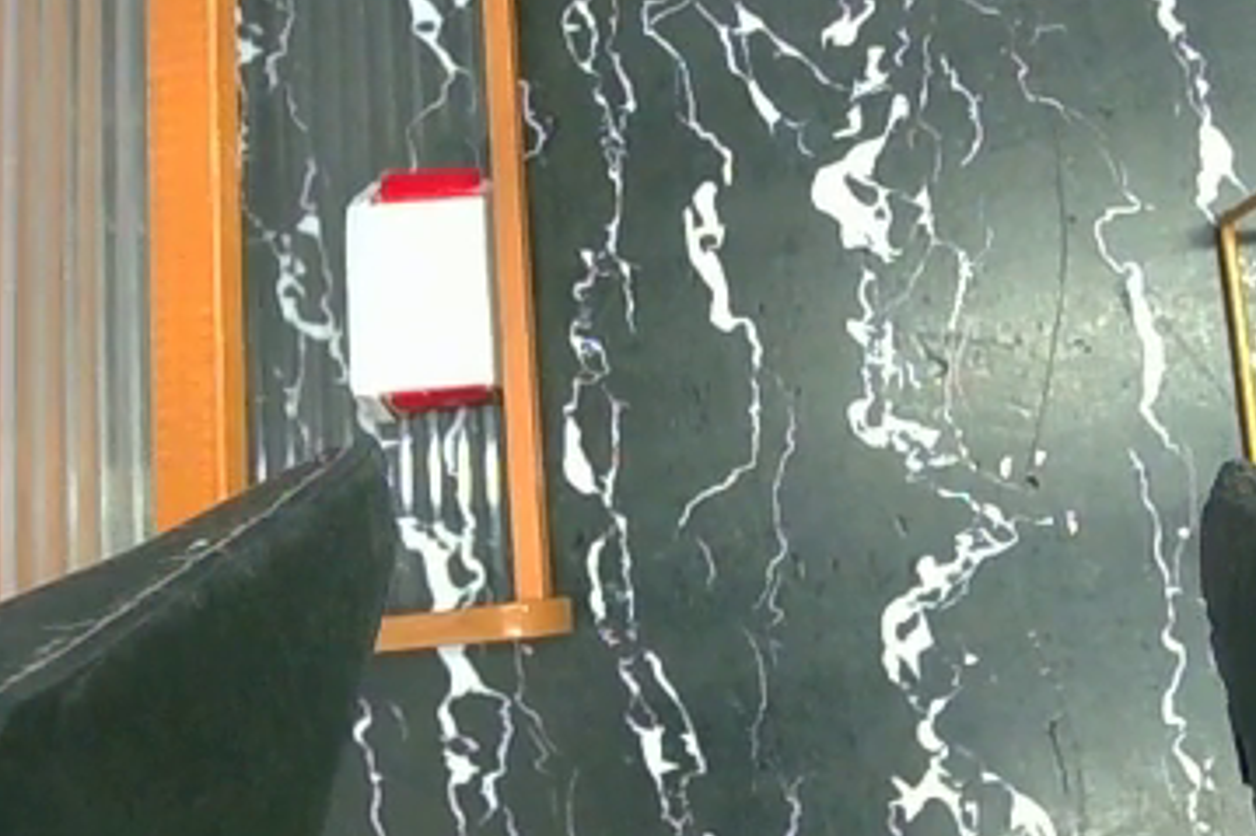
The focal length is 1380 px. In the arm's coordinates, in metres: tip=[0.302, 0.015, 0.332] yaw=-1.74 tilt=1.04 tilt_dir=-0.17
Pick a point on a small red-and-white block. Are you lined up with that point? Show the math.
Small red-and-white block: at (421, 253)
Where the gripper would land if it went straight down: (811, 535)
Gap right in the image ≈ -0.130 m
Gap up in the image ≈ 0.091 m
Image right, in the arm's axes = (cos(yaw), sin(yaw)) = (cos(-1.74), sin(-1.74)) = (-0.168, -0.986)
Image up, in the arm's axes = (-sin(yaw), cos(yaw)) = (0.986, -0.168)
Move = gap right * image right + gap up * image up = -0.130 * (-0.168, -0.986) + 0.091 * (0.986, -0.168) = (0.112, 0.113) m
Target = tip + move = (0.302, 0.015) + (0.112, 0.113) = (0.414, 0.128) m
Length of the move = sqrt(0.112^2 + 0.113^2) = 0.159 m
Lined up (within 0.02 m)? 0.159 >= 0.02, so no
